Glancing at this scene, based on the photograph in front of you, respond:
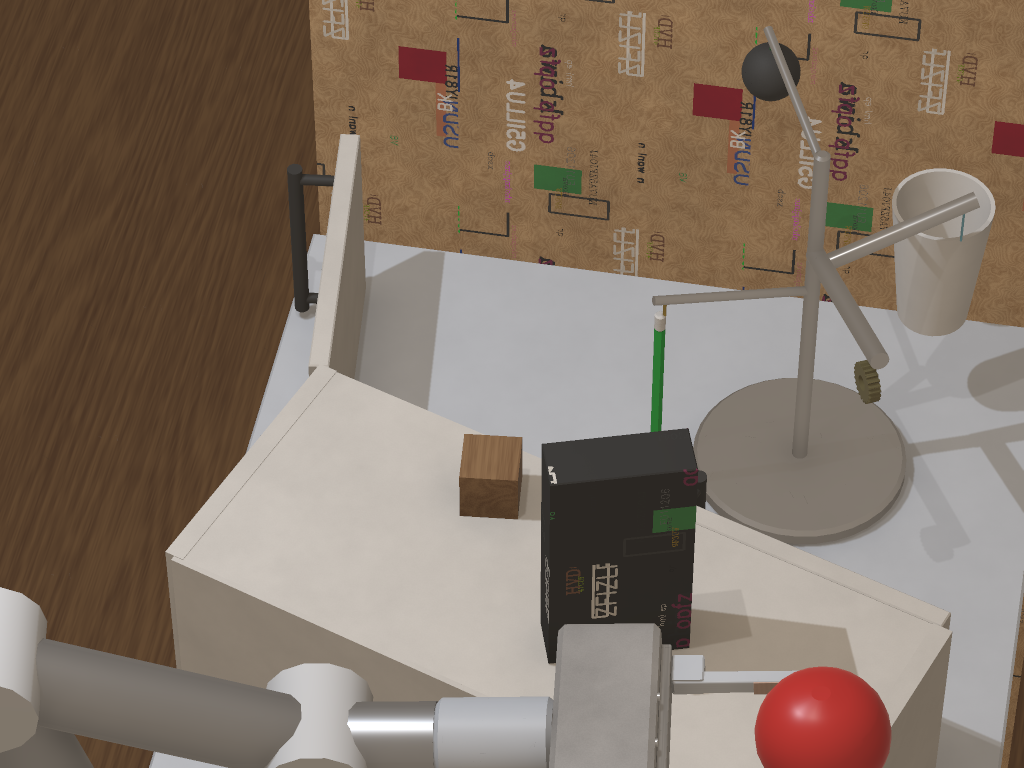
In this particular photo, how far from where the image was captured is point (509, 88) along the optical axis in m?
2.998

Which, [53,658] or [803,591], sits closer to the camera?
[53,658]

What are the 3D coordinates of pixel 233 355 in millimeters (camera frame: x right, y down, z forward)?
(-282, -29, 4136)

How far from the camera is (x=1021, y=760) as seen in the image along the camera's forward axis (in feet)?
12.420

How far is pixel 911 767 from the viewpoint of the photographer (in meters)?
2.630

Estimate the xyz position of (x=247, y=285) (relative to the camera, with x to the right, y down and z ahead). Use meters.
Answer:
(-0.272, -0.101, 4.203)

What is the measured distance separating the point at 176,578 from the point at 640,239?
0.592m

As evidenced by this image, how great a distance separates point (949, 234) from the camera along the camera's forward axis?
9.366 ft

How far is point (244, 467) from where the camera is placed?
2685 mm

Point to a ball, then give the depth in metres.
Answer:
(768, 72), 2.737 metres

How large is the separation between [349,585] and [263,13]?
1951 mm

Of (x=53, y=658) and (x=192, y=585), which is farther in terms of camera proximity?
(x=192, y=585)

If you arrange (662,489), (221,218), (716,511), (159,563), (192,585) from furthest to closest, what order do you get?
1. (221,218)
2. (159,563)
3. (716,511)
4. (192,585)
5. (662,489)

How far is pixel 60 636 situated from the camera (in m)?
3.887

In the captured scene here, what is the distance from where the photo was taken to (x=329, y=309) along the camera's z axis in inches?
109.58

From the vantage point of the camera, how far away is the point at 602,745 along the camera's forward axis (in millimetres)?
2300

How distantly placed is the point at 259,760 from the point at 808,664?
1.372 feet

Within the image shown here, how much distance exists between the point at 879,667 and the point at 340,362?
478 millimetres

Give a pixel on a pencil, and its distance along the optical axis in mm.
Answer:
[658, 371], 2779 mm
